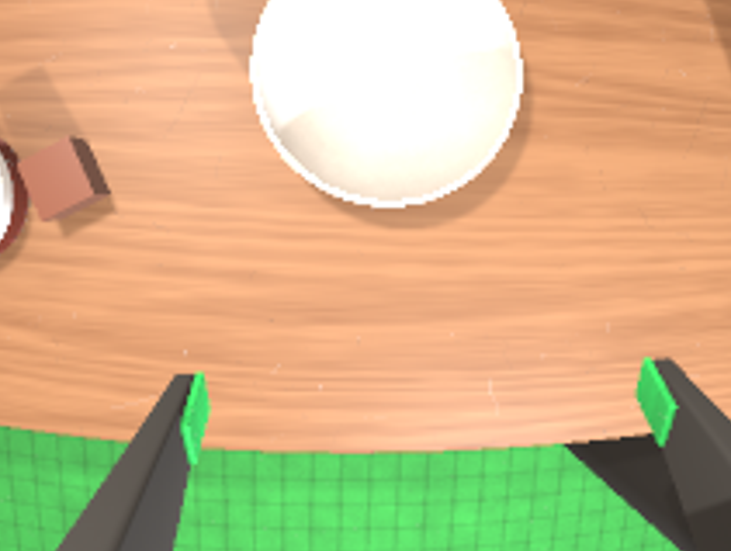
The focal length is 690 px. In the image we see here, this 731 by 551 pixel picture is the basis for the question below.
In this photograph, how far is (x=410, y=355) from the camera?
433 millimetres

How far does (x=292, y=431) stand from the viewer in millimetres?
432

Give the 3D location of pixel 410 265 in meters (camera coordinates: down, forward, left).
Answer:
(-0.006, 0.426, -0.028)

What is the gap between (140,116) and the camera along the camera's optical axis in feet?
1.313

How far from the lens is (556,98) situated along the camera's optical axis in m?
0.423

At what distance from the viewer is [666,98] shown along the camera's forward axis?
0.430 metres

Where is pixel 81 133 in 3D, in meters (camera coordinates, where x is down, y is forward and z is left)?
(-0.083, 0.398, 0.177)

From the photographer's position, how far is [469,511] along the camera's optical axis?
3.707ft

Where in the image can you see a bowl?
(386, 71)

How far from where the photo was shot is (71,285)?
409 millimetres

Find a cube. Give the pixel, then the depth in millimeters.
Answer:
(64, 178), 365 millimeters

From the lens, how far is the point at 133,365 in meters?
0.418
